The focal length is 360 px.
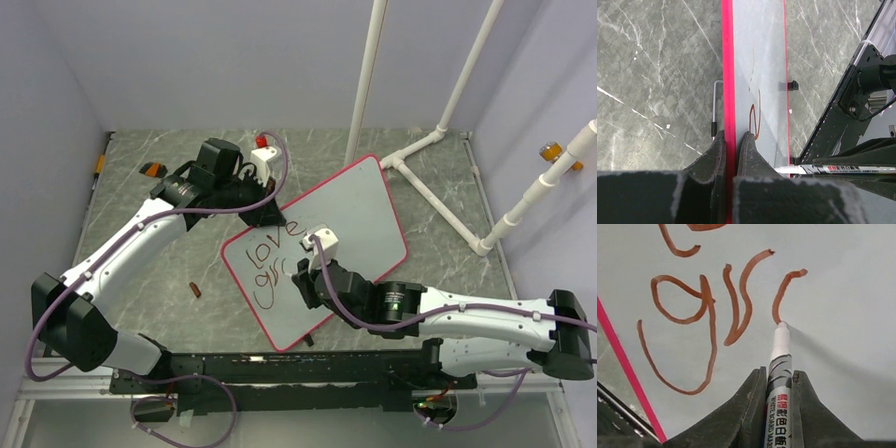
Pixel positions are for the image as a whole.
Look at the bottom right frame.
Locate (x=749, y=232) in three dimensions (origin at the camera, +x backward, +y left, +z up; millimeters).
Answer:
(-160, -1, 46)

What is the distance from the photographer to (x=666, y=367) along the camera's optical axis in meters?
0.220

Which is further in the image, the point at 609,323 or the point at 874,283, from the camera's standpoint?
the point at 609,323

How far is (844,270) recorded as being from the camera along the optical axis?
0.163 metres

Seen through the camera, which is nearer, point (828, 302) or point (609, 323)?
point (828, 302)

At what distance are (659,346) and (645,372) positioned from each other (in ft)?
0.082

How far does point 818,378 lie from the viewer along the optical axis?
206 mm

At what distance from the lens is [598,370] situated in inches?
15.03

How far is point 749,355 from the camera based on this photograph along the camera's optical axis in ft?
0.668

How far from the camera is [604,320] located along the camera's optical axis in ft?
0.674

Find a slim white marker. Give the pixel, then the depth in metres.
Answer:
[780,409], 0.121 metres

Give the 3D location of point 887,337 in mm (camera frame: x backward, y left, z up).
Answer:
(-181, -73, -1)

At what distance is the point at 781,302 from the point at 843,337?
0.126ft

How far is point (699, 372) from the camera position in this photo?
0.218 metres

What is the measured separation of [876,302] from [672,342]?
0.112 metres

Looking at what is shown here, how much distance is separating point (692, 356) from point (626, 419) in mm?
183

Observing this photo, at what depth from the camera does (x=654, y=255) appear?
17.6 centimetres

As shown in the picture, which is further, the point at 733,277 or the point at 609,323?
the point at 609,323
